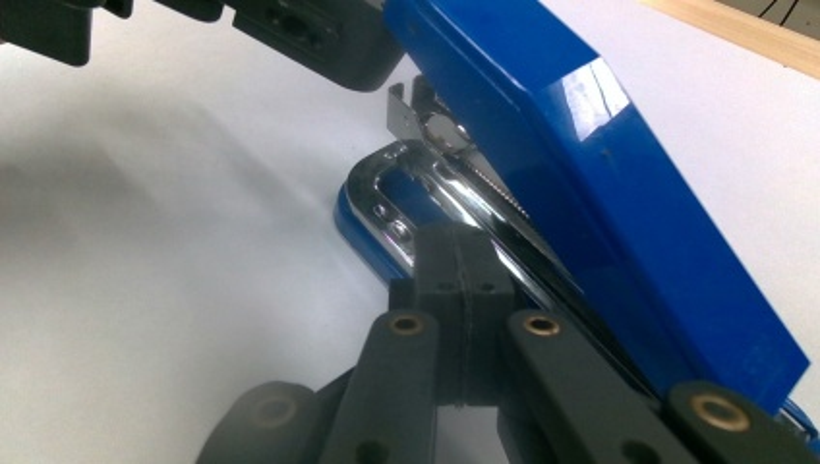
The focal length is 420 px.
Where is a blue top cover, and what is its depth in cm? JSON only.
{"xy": [525, 84], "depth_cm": 7.2}
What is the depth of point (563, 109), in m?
0.072
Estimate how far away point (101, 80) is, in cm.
18.0
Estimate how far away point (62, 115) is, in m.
0.166
